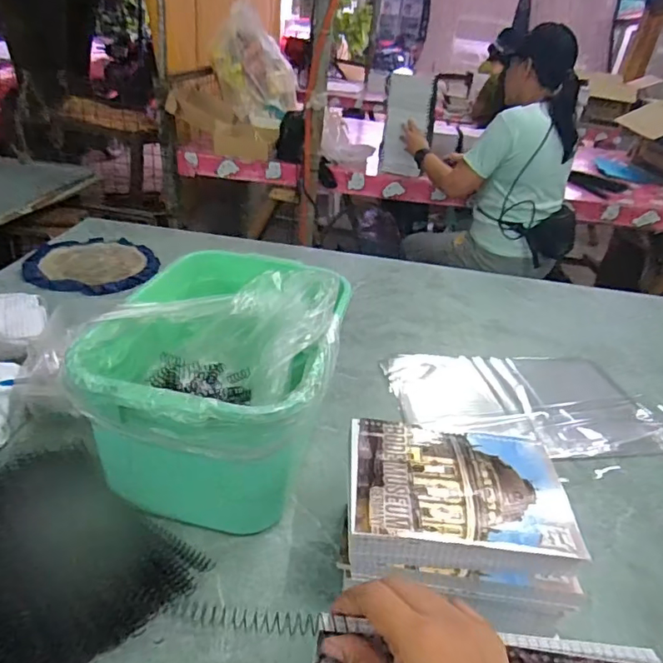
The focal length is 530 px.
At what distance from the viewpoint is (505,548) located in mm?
449

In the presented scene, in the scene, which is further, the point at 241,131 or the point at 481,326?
the point at 241,131

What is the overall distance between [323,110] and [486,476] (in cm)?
181.4

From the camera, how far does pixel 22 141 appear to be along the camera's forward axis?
2448mm

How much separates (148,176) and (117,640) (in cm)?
222.2

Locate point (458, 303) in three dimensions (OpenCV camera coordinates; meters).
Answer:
(0.271, -0.060, 1.128)

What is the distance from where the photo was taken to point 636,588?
56.0cm

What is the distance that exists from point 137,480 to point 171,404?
0.152m

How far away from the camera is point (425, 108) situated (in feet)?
6.755

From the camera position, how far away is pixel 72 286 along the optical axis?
1006 mm

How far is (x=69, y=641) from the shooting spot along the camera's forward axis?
446mm

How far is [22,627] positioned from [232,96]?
2.606 meters

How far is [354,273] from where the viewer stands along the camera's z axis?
1245 millimetres

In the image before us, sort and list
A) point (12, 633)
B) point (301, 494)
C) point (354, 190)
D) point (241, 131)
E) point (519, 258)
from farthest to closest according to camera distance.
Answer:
point (241, 131) > point (354, 190) > point (519, 258) > point (301, 494) > point (12, 633)

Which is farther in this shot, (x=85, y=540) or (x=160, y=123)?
(x=160, y=123)

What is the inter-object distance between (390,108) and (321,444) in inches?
70.60

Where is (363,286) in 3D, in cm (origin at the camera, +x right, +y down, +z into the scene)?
(7.2, -10.2, 118.2)

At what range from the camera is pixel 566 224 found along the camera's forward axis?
1.915 meters

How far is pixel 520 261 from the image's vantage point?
1.801 meters

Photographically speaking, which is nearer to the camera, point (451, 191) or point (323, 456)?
point (323, 456)

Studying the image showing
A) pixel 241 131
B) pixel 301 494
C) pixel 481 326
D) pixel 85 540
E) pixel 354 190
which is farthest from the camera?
pixel 241 131

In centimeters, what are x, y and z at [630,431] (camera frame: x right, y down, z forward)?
(44.5, 14.8, 78.7)

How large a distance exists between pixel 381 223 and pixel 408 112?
0.713 m
